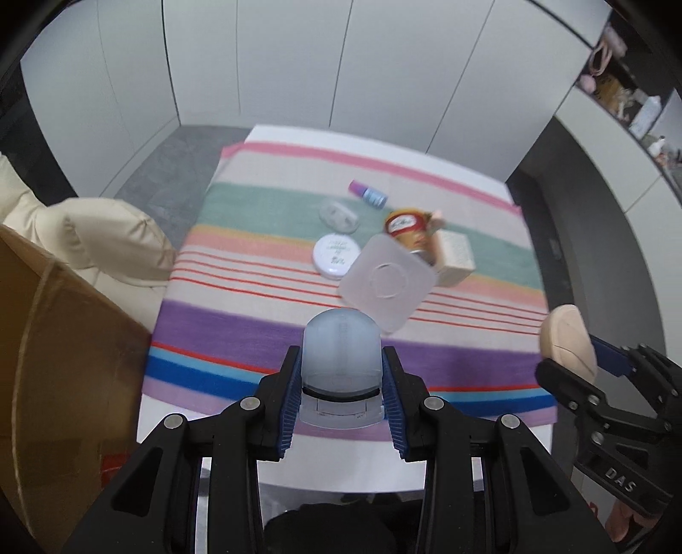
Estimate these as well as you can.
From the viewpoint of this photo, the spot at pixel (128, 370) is 0.194 m away.
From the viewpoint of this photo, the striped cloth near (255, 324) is 0.264 m away.
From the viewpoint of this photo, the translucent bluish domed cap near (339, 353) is 0.110 m away.
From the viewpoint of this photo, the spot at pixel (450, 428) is 0.062 m away.
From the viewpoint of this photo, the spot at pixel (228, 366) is 0.240 m away.
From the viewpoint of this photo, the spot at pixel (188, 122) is 1.083 m away.
